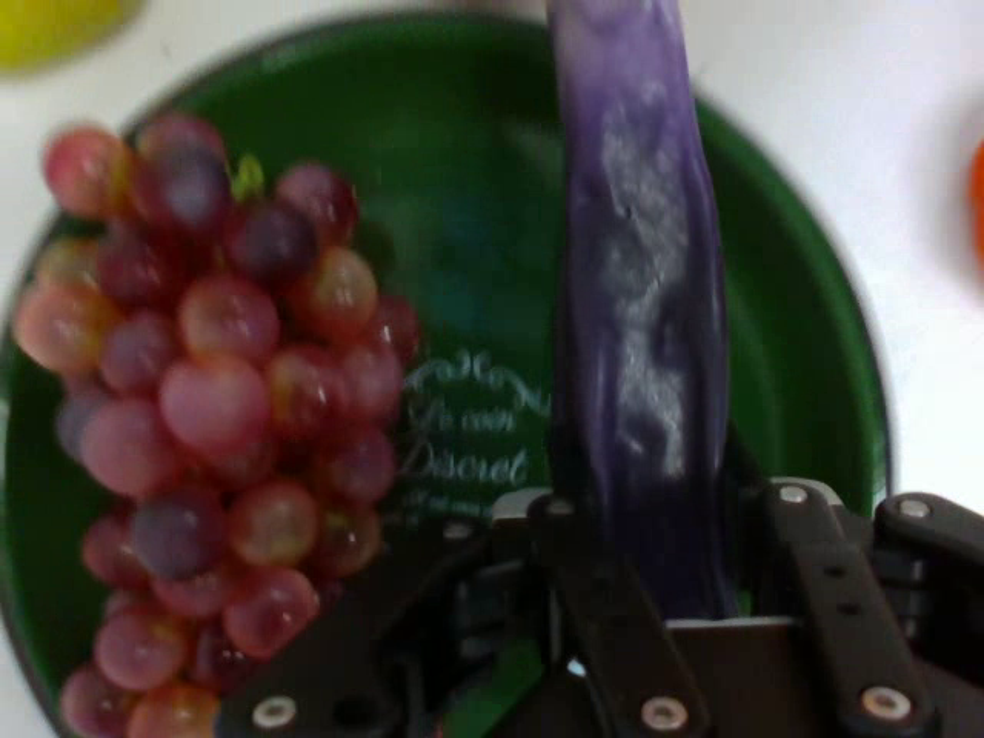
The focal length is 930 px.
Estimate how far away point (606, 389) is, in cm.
17.2
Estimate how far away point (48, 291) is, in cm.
21.7
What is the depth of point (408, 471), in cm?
25.1
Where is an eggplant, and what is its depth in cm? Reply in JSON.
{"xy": [640, 331], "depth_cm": 17.2}
